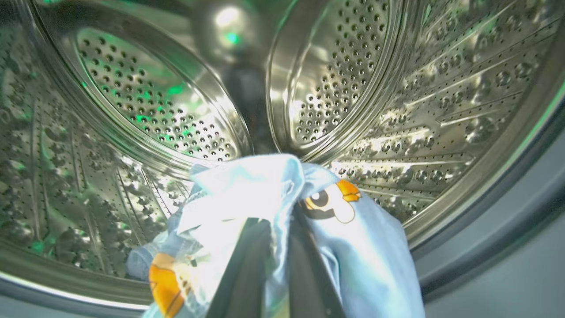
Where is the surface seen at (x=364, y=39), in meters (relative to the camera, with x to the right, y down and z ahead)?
(0.123, -0.167, 0.316)

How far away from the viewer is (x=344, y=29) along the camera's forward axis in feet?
1.006

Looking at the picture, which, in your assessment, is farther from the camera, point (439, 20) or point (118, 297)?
point (439, 20)

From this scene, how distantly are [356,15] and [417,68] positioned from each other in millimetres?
114

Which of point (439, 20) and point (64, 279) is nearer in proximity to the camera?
point (64, 279)

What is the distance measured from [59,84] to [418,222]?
0.434 metres

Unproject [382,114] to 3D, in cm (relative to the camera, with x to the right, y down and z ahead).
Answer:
(16.1, -6.2, 34.3)

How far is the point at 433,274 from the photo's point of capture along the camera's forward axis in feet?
0.397

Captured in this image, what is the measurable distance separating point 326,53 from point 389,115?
0.438 ft

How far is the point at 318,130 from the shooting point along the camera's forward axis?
0.382 metres

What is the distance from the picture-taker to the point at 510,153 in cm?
11.1

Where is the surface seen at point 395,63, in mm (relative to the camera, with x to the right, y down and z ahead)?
(171, -135, 322)

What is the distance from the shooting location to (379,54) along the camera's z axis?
12.90 inches

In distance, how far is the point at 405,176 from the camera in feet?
0.860

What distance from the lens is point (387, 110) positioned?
0.337 m

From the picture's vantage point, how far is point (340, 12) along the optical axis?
29.4cm

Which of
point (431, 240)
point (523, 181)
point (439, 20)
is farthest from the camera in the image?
point (439, 20)

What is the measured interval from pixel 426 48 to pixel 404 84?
0.052 meters

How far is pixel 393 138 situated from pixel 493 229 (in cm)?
21.9

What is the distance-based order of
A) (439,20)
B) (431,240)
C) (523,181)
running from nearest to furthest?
(523,181) < (431,240) < (439,20)

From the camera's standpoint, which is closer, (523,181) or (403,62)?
(523,181)

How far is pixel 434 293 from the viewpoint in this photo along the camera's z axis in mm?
116
